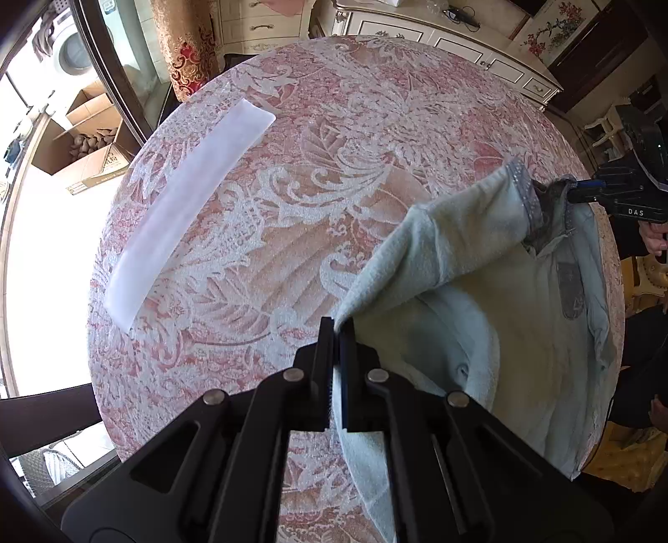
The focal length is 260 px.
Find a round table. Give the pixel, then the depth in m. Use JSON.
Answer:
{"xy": [272, 209], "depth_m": 0.160}

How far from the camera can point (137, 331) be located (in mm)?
125

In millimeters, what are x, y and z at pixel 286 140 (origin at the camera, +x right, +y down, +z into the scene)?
(-37, -88, 173)

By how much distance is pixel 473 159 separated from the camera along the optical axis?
205 mm

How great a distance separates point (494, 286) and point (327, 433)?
152 mm

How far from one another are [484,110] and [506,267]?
0.21 m

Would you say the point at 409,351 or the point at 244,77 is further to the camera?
the point at 244,77

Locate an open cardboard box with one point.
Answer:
(84, 142)

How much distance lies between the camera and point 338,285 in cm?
15.6

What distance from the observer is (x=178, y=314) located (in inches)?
5.28

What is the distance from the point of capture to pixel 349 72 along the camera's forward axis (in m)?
0.20

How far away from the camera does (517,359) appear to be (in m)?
0.15

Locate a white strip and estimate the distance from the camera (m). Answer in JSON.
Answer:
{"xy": [188, 209], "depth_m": 0.149}

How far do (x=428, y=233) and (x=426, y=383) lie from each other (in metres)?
0.09

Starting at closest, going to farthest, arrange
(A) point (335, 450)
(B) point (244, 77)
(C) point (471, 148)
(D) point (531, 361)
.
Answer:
(A) point (335, 450) → (D) point (531, 361) → (B) point (244, 77) → (C) point (471, 148)

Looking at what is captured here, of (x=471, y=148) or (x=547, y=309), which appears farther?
(x=471, y=148)

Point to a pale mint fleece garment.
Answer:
[480,272]

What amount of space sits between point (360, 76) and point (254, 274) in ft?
0.69

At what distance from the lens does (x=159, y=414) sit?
4.52 inches

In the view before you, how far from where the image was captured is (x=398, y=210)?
0.17 metres

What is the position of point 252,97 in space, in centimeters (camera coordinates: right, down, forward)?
(-7.2, -13.8, 17.9)
